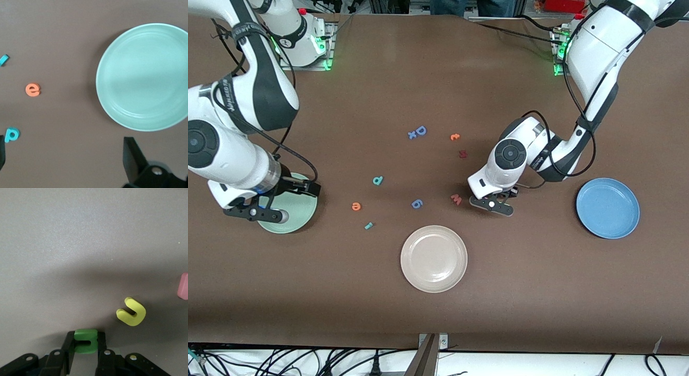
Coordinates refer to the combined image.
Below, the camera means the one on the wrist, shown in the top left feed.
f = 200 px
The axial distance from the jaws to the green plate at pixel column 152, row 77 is 21 cm.
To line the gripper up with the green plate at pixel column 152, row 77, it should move 15 cm right and 2 cm up.
